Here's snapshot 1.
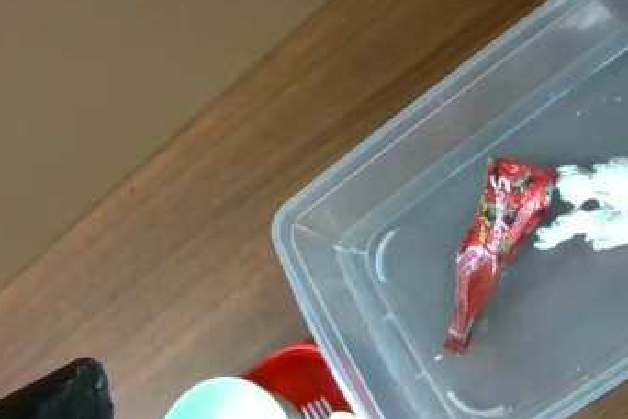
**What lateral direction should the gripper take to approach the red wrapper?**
right

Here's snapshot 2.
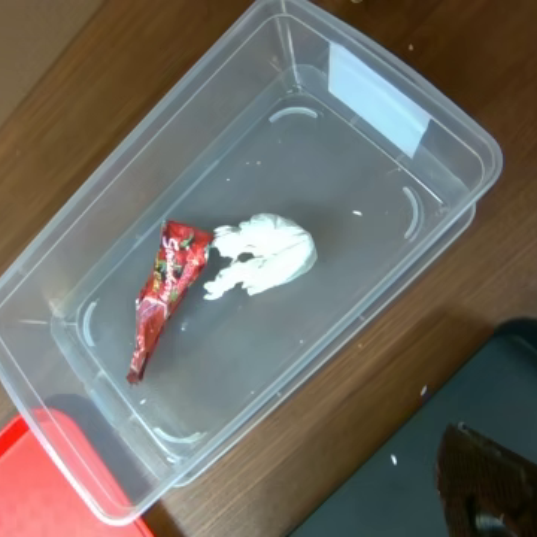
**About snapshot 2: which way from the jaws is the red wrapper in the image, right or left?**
left

